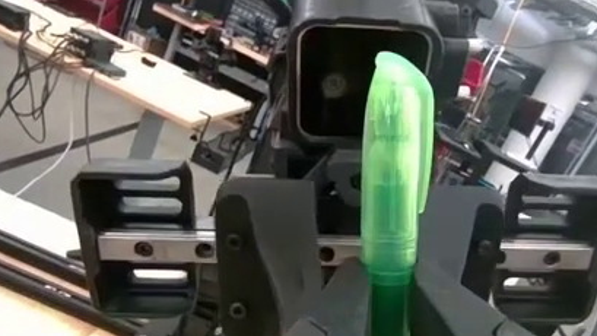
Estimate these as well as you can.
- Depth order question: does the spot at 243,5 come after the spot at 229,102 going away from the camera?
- yes
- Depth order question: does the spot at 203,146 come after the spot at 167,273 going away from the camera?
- yes
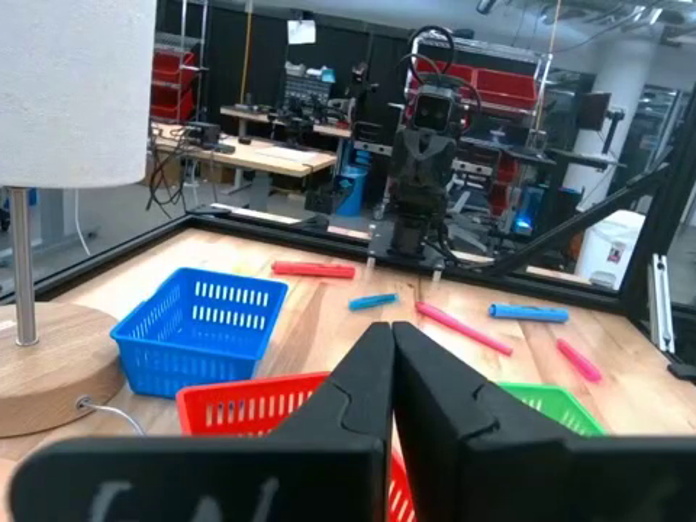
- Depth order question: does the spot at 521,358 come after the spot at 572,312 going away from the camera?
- no
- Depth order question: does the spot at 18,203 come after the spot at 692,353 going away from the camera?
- no
